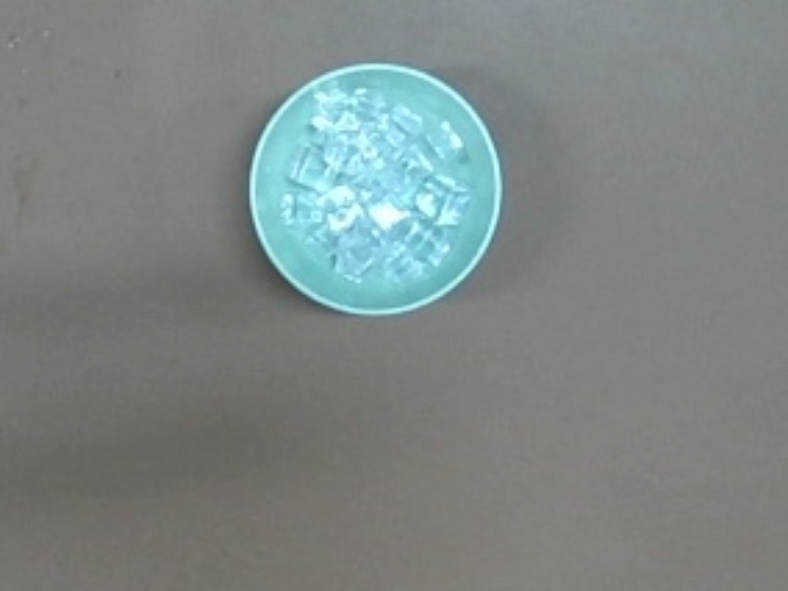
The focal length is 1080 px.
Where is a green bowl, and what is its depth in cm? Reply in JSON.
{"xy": [309, 264], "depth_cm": 60.5}
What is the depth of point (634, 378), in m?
0.647
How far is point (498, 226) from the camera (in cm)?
63.1
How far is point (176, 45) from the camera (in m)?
0.612
